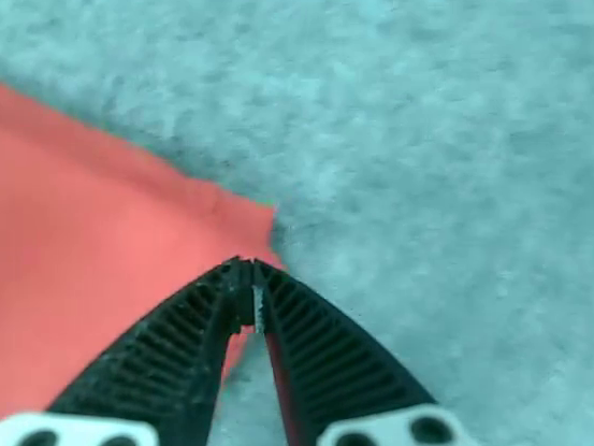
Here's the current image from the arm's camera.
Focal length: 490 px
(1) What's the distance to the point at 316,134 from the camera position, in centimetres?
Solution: The depth is 16.9 centimetres.
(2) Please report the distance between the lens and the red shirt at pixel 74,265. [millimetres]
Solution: About 167 millimetres from the camera.
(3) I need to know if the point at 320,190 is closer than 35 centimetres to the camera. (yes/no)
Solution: yes
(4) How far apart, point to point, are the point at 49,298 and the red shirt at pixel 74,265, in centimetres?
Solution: The distance is about 1.5 centimetres.
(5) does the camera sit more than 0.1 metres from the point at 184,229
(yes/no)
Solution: yes
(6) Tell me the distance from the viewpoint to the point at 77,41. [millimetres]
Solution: 152 millimetres, roughly.
